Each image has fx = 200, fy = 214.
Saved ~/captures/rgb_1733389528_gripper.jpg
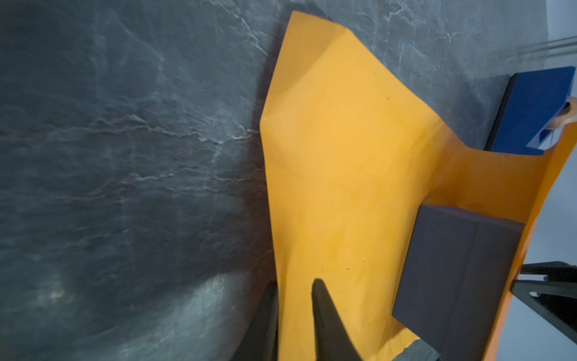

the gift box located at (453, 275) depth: 19 cm
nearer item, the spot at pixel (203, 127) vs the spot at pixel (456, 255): The spot at pixel (203, 127)
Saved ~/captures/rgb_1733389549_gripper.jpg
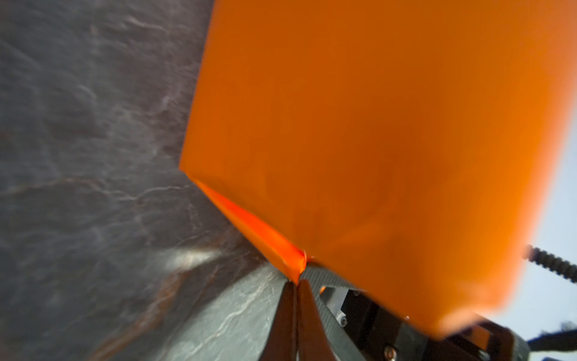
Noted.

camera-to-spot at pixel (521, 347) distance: 9 cm
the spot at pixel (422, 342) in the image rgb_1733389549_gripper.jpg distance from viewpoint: 11 cm
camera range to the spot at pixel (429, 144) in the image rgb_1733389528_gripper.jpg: 20 cm
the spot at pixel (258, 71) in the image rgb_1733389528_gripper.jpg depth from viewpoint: 9 cm
